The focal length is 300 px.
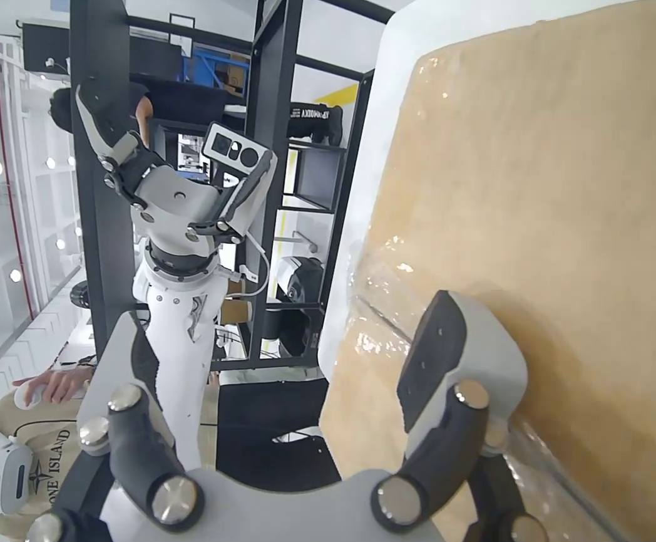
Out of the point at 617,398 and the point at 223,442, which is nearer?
the point at 617,398

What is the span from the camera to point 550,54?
9.1 centimetres

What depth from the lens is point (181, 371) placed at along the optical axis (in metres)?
0.329

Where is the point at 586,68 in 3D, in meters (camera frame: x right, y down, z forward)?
(0.070, -0.055, 0.083)

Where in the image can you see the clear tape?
[376,309]

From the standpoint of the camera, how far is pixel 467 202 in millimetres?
117

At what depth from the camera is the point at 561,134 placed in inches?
3.49

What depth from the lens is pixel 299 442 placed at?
841 mm

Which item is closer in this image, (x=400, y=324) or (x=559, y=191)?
(x=559, y=191)

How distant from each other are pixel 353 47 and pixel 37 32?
306.2cm

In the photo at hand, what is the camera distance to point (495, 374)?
7.9 cm

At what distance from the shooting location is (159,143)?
1.238 meters

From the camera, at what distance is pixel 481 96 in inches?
4.44

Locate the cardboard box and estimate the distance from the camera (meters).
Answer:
(567, 201), 0.087 meters

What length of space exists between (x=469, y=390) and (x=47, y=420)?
3.233 ft

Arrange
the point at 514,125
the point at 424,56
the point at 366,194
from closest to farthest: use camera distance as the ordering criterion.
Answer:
the point at 514,125 < the point at 424,56 < the point at 366,194

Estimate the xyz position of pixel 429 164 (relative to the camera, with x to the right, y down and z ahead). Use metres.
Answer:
(0.043, -0.044, 0.135)

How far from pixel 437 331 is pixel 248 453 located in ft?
2.771

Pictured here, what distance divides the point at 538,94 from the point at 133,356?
146 mm
